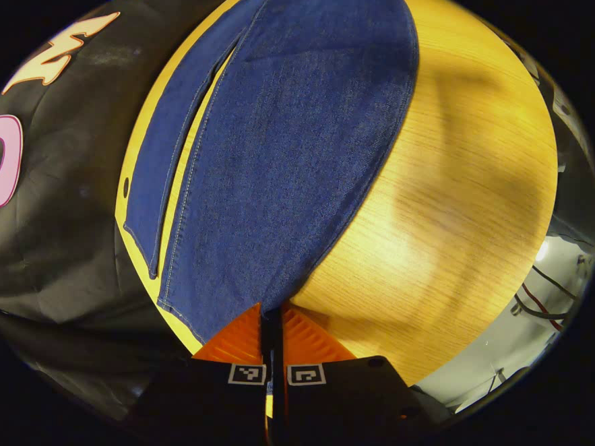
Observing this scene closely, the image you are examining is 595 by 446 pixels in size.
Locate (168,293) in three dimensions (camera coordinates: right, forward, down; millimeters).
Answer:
(-164, 227, 105)

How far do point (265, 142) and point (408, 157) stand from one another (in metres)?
0.09

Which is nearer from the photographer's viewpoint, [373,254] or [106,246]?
[373,254]

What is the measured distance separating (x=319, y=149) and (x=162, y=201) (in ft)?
0.74

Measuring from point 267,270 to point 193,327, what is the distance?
148 mm

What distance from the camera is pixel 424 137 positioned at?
8.2cm

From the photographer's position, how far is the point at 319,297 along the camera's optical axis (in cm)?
11.8

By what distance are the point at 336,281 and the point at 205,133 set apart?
176 mm

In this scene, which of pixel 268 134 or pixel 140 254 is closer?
pixel 268 134

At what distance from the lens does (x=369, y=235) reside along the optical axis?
0.334 ft

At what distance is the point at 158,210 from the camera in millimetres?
245

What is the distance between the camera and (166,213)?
0.24 metres

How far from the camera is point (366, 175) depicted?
100 millimetres

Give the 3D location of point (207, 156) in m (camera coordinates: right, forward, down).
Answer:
(-0.078, 0.169, -0.066)

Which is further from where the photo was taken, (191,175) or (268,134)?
(191,175)

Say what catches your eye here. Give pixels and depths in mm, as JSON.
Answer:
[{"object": "wooden table", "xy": [454, 195], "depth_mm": 77}, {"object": "jeans", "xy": [279, 141], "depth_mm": 128}]

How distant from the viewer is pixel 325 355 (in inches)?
3.00

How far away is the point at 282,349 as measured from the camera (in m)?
0.08
